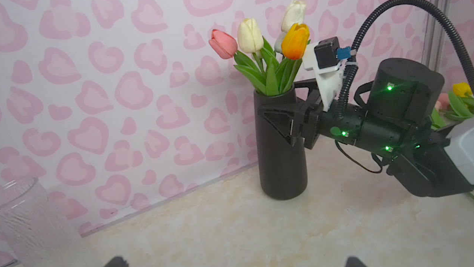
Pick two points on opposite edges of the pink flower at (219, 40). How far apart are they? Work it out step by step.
Actual span ≈ 4.8 cm
Edges: (211, 32), (233, 54)
Span in pixels = √((233 − 211)² + (54 − 32)²) = 31 px
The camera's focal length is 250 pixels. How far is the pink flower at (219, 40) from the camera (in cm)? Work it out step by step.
Distance from the camera = focal length × actual span / span in pixels = 250 × 4.8 / 31 = 38.7 cm
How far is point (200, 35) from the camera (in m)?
0.51
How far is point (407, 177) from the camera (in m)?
0.32
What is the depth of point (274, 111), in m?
0.42
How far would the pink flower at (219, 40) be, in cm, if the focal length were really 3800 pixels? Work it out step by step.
Distance from the camera = focal length × actual span / span in pixels = 3800 × 4.8 / 31 = 588.4 cm
